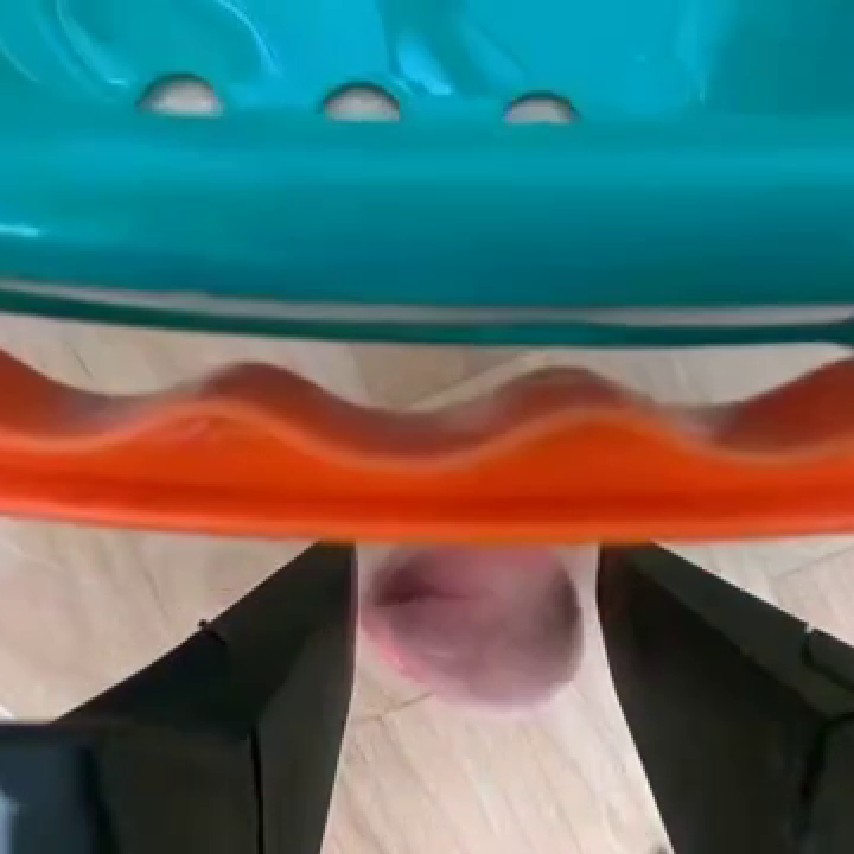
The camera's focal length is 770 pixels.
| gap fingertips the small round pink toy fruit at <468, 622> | 2 cm. |
